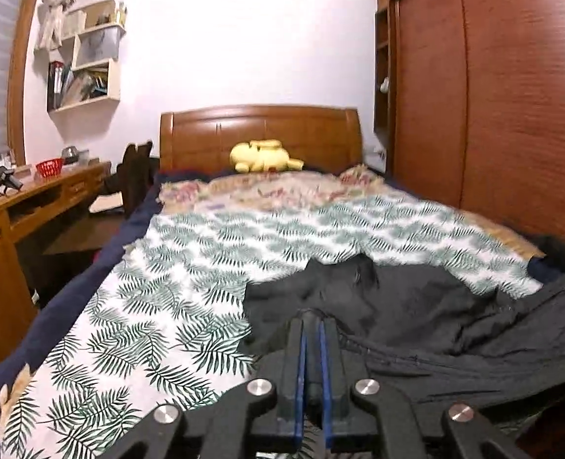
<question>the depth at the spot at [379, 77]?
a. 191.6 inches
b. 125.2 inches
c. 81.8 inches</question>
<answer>c. 81.8 inches</answer>
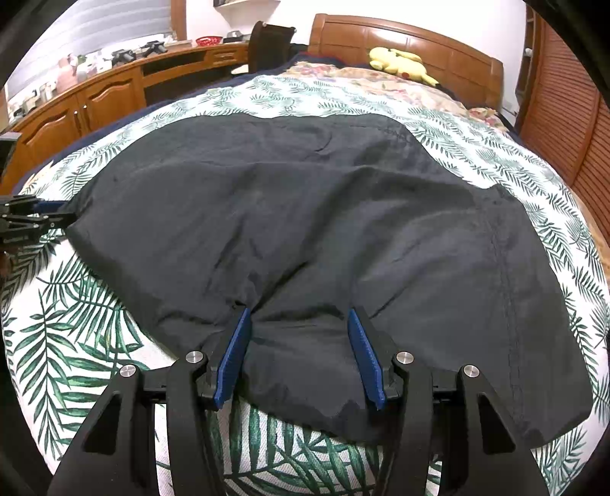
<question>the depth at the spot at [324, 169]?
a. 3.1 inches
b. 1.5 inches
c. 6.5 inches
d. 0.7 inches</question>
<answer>c. 6.5 inches</answer>
